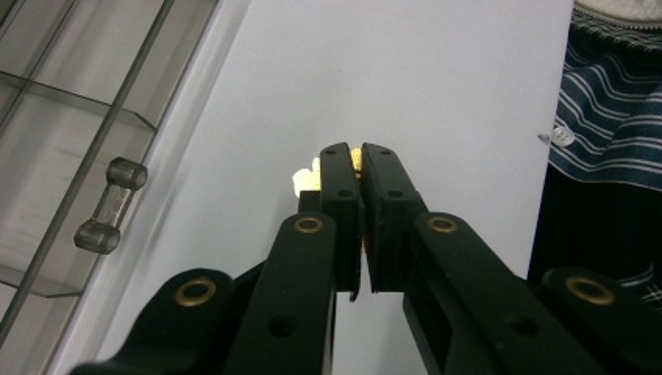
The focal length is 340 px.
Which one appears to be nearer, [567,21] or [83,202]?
[83,202]

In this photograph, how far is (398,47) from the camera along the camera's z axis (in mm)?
159

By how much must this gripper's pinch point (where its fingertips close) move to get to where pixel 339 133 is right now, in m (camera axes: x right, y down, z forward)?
(-0.006, -0.026, 0.037)

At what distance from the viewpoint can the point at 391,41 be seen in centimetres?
16.0

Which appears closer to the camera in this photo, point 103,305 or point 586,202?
point 103,305

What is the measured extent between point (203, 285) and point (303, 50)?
0.129 metres

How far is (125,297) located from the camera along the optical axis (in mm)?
132

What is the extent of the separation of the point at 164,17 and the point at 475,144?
15.9cm

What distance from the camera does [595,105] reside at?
190 millimetres

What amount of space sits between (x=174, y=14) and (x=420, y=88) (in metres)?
0.125

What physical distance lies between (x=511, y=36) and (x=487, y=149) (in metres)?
0.060

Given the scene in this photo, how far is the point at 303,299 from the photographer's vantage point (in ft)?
0.182

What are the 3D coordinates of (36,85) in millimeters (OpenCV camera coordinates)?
(-137, -48, 156)

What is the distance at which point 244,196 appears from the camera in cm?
14.2

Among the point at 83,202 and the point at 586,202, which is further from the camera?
the point at 586,202

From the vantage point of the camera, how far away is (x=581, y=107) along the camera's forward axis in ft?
0.620

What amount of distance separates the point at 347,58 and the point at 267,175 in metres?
0.066

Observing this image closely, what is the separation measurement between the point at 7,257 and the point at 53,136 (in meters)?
0.053

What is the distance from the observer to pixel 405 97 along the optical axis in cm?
15.3

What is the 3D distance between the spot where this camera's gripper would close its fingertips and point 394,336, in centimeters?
5.8

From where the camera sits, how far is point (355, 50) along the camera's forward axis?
159 millimetres

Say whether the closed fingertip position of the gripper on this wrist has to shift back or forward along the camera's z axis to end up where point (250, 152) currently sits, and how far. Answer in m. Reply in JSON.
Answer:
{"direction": "forward", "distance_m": 0.035}

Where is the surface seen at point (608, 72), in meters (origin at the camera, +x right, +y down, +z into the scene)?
(0.155, -0.064, 0.188)

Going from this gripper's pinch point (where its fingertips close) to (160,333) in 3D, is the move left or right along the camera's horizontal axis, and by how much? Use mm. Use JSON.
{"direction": "left", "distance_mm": 36}

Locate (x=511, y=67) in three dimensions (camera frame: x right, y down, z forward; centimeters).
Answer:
(8.3, -5.5, 15.6)
